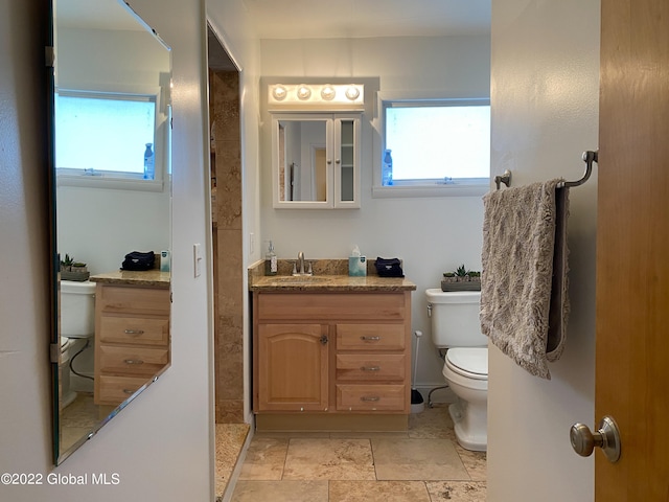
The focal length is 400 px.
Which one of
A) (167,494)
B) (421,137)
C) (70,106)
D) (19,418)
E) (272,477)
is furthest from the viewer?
(421,137)

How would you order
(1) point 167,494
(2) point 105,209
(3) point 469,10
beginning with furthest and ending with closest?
(3) point 469,10 → (1) point 167,494 → (2) point 105,209

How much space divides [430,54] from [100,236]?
262 cm

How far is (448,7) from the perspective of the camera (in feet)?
7.83

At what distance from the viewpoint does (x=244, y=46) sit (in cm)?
227

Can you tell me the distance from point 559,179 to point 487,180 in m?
2.01

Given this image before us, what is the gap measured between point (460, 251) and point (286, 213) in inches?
49.0

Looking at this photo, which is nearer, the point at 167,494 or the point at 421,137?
the point at 167,494

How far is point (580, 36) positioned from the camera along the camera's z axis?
2.96 ft

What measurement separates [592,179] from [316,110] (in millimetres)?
2060

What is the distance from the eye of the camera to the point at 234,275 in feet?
7.22

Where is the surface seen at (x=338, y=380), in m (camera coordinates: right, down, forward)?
(0.02, 0.76, 2.36)

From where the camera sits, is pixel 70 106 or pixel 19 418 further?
pixel 70 106

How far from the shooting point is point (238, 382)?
87.8 inches

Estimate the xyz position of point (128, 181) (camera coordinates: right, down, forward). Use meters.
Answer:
(-0.46, -0.16, 0.90)

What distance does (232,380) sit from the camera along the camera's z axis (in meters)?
2.23

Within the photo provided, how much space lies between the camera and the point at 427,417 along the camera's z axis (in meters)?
2.64

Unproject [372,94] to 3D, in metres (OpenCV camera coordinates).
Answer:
(0.26, -1.08, 2.78)

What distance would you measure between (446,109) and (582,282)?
219 cm

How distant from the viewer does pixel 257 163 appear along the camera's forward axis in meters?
2.67

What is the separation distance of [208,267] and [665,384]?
1346mm

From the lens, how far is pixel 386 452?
88.3 inches

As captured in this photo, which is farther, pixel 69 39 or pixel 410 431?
pixel 410 431
